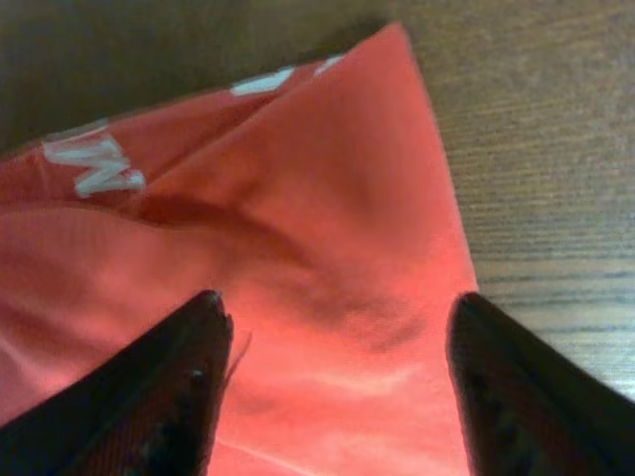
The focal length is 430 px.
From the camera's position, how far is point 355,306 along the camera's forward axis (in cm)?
16.8

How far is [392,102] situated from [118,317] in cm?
16.4

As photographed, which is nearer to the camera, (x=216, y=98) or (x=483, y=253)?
(x=483, y=253)

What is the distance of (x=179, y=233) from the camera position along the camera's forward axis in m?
0.192

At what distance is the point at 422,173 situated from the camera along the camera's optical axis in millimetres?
156

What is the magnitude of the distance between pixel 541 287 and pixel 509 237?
21mm

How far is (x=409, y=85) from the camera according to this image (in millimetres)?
155

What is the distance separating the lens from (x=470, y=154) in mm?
153

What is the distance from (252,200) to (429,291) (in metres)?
0.080

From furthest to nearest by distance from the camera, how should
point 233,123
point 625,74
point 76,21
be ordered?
point 76,21
point 233,123
point 625,74

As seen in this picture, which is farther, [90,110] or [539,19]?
[90,110]

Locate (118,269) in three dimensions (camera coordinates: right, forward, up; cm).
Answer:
(-9.4, 20.8, -1.5)

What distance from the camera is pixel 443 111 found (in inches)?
6.06

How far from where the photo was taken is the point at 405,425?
0.172m

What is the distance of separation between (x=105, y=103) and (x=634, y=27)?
222mm

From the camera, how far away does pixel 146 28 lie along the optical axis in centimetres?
20.0

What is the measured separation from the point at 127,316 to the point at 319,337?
3.94 inches

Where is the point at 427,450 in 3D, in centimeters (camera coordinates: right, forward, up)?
(4.5, 17.1, -8.6)

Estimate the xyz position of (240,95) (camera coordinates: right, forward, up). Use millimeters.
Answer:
(-32, 178, 58)

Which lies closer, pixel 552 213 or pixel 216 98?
pixel 552 213

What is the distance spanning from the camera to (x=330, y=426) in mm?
184

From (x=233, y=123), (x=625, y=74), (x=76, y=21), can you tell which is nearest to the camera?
(x=625, y=74)

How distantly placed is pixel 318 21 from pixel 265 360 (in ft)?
0.463
